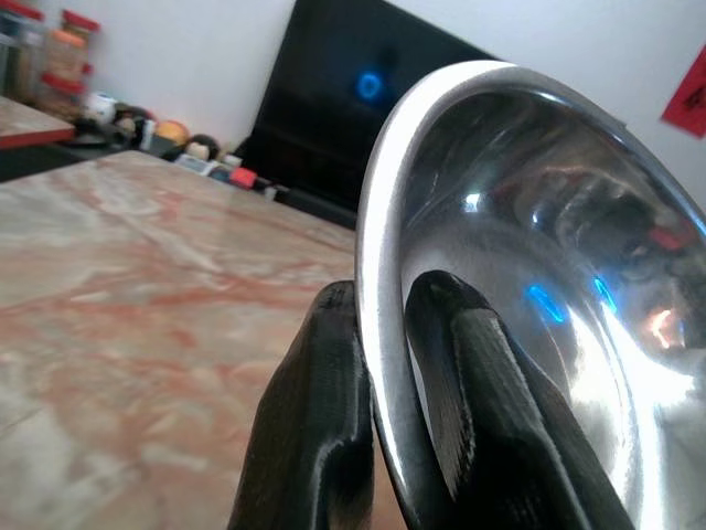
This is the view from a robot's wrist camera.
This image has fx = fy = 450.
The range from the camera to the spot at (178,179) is 79 cm.
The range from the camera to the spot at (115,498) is 23 cm.
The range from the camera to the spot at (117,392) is 29 cm.
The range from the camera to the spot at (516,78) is 12 cm.
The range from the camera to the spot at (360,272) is 7 cm.
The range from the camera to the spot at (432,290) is 9 cm.
